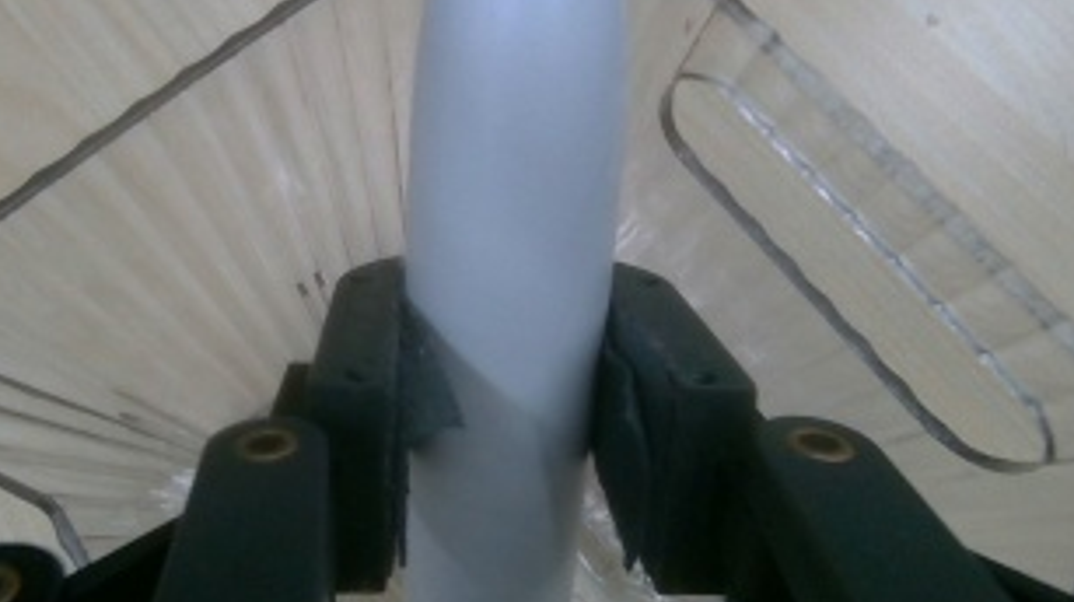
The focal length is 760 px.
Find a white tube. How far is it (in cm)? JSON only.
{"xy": [523, 54], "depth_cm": 7.9}
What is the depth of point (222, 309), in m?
0.19
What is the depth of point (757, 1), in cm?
22.2
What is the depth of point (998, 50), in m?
0.22
